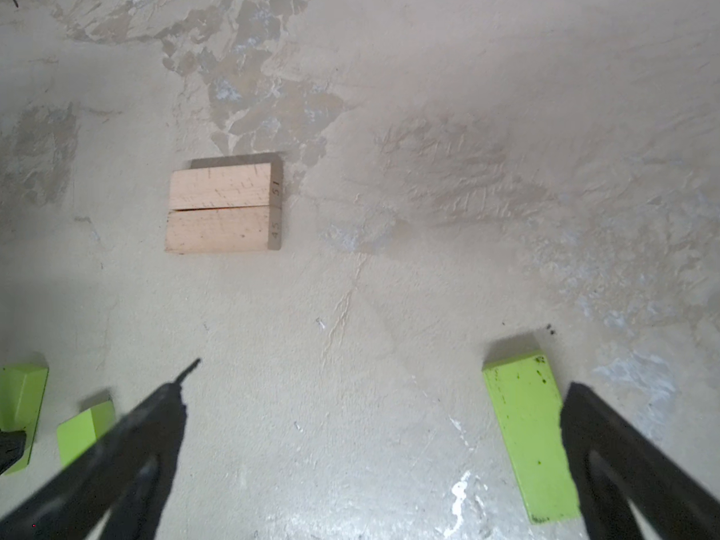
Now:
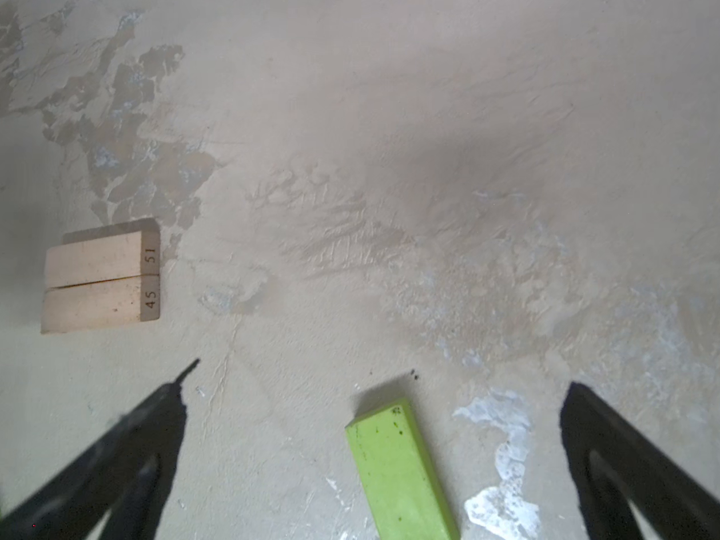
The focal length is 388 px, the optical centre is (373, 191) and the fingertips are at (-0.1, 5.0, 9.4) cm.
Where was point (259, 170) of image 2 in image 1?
[390, 115]
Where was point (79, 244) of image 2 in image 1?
[205, 170]
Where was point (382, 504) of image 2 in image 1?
[521, 446]
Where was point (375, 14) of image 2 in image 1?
out of view
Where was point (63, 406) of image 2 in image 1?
[178, 322]
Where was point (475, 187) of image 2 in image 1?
[628, 151]
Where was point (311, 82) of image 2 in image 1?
[451, 32]
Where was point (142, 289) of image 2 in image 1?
[270, 219]
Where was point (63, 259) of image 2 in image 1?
[189, 183]
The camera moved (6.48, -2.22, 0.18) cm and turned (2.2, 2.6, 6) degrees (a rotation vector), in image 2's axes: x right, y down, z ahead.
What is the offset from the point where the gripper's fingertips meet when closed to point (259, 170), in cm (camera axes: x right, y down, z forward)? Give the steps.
Same point in image 1: (390, 115)
Lens distortion: small
Corrected for the turn = (390, 115) rotated by (-2.2, -2.6, -6) degrees = (365, 130)
Shift in x = 365 - 259 = 106 px
Pixels from centre = 365 - 373 = -8 px
Depth = (focal length * move right - pixels from centre * move ahead) / shift = (388 * 6.48 - (-8) * 0.18) / 106 = (2514.24 - (-1.44)) / 106 = 2515.68 / 106 = 23.7 cm
Right of the camera = (x - centre x) * depth / focal length = (259 - 373) * 23.7 / 388 = -7.0 cm
Down from the camera = (y - centre y) * depth / focal length = (170 - 191) * 23.7 / 388 = -1.3 cm
From the fingertips = (right, down, depth) - fingertips = (-7.0, -1.3, 23.7) - (-0.1, 5.0, 9.4) = (-6.9, -6.3, 14.3) cm
Would the fingertips close on that exact spot? no
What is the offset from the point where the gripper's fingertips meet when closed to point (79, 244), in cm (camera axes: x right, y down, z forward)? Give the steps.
Same point in image 1: (205, 170)
Lens distortion: small
Corrected for the turn = (205, 170) rotated by (-2.2, -2.6, -6) degrees = (183, 204)
Shift in x = 183 - 79 = 104 px
Pixels from centre = 183 - 373 = -190 px
Depth = (focal length * move right - pixels from centre * move ahead) / shift = (388 * 6.48 - (-190) * 0.18) / 104 = (2514.24 - (-34.2)) / 104 = 2548.44 / 104 = 24.5 cm
Right of the camera ≈ -18.6 cm
Down from the camera ≈ 3.1 cm
From the fingertips = (right, down, depth) - fingertips = (-18.6, 3.1, 24.5) - (-0.1, 5.0, 9.4) = (-18.5, -1.9, 15.1) cm
Would the fingertips close on that exact spot? no
